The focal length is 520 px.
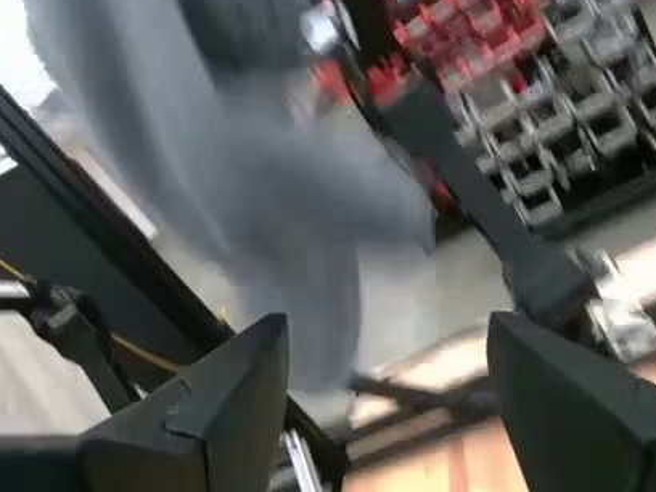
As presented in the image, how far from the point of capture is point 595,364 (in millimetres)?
78

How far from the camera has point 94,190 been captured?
1.857 ft

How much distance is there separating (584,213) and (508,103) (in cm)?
58.0

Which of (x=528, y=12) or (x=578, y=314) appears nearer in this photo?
(x=578, y=314)

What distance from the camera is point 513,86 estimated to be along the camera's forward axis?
2.074 m

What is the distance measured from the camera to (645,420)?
62 mm

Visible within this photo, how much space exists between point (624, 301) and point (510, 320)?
2.019 ft

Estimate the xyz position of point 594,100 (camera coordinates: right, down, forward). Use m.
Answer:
(1.038, -0.568, 2.002)

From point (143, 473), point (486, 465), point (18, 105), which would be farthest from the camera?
point (486, 465)

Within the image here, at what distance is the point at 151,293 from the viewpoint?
0.606m

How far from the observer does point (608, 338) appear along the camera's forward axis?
587 mm

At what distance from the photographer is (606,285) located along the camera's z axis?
65.1 cm

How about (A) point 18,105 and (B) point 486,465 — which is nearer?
(A) point 18,105

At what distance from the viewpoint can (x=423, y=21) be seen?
200.7 cm

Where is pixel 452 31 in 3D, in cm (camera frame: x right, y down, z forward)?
(48.7, -83.8, 201.5)

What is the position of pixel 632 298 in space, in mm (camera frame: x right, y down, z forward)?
(370, 63, 623)

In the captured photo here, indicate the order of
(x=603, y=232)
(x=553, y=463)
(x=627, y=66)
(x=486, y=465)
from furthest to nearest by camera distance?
(x=603, y=232) → (x=627, y=66) → (x=486, y=465) → (x=553, y=463)

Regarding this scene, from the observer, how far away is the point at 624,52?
1908 mm

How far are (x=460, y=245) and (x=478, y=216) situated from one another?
2.281 metres

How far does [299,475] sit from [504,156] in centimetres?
184.1

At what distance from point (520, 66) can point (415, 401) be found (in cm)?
179.1

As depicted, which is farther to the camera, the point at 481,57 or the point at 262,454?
the point at 481,57

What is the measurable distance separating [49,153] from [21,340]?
2181mm
